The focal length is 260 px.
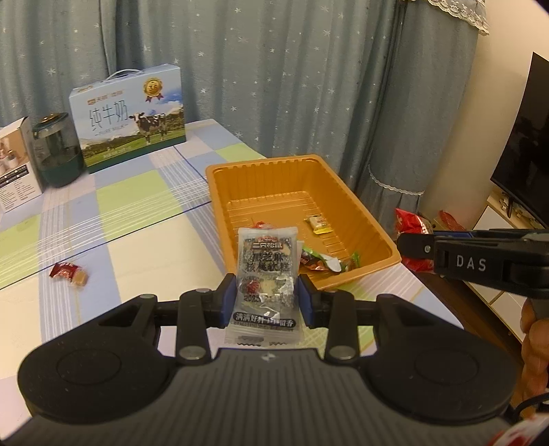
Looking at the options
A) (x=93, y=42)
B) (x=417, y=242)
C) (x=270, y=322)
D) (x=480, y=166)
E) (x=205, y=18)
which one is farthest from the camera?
(x=480, y=166)

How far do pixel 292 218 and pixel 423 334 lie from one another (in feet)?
1.231

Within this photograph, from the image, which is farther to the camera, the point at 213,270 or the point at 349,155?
the point at 349,155

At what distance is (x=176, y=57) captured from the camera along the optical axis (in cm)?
64.7

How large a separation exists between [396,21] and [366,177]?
913 mm

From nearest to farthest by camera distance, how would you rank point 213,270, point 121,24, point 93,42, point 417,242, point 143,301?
point 143,301, point 417,242, point 213,270, point 93,42, point 121,24

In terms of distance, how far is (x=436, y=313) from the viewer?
0.965 feet

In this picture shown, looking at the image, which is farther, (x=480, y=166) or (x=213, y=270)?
(x=480, y=166)

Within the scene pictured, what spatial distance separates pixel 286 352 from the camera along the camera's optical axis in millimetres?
61

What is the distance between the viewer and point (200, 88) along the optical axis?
2.441ft

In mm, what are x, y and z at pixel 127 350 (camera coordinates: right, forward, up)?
(-38, 55, -36)

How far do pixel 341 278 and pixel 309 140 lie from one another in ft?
3.423

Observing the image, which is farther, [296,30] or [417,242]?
[296,30]

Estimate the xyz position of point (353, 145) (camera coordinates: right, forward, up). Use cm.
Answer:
(48.8, 135.8, 40.7)

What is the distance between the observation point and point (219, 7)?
59.7 cm

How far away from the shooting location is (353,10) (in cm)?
77.2

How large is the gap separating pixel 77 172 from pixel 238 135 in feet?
2.026

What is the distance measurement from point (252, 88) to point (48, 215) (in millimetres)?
769

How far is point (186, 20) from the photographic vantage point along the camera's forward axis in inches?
22.68

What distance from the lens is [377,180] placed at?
1282 millimetres

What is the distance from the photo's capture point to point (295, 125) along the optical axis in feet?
3.802

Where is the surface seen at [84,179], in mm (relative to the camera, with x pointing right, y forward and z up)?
(-433, 489, 88)

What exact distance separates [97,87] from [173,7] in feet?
1.213
